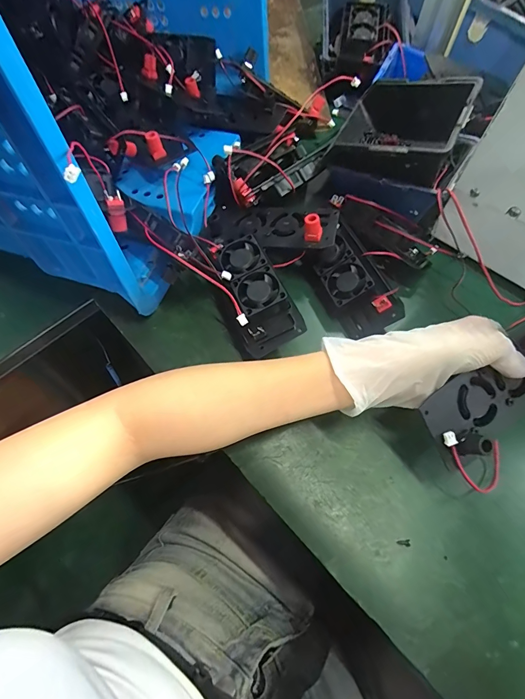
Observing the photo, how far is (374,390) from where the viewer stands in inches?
10.01

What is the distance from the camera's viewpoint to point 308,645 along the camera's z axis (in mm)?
314

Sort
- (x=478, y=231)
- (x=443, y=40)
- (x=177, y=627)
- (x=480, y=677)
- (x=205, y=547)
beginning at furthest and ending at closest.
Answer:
(x=443, y=40) → (x=205, y=547) → (x=478, y=231) → (x=177, y=627) → (x=480, y=677)

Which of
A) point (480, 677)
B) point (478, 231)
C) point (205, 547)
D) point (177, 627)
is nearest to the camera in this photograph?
point (480, 677)

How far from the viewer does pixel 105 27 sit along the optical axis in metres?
0.439

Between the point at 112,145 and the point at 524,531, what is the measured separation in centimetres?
51.2

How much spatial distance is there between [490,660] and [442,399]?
0.171 m

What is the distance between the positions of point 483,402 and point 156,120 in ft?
1.485

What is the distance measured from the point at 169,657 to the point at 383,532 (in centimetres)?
21.0

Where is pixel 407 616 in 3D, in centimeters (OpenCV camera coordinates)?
(10.0, 18.5, 24.8)

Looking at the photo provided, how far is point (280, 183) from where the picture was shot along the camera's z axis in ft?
1.291

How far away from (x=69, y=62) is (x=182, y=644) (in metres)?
0.647

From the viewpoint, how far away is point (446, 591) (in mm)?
254

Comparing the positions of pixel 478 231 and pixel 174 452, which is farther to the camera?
pixel 478 231

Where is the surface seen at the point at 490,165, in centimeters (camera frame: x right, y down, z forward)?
(20.5, -16.6, 32.2)

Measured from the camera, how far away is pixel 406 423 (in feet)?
1.040

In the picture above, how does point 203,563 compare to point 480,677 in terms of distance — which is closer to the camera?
point 480,677

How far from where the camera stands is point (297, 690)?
0.293m

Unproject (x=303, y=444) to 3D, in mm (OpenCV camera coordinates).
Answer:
(34, 80, 301)

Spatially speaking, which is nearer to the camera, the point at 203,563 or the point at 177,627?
the point at 177,627

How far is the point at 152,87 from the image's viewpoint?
0.430 meters

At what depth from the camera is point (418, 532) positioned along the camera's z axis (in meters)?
0.272

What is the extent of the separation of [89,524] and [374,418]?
88.5 cm
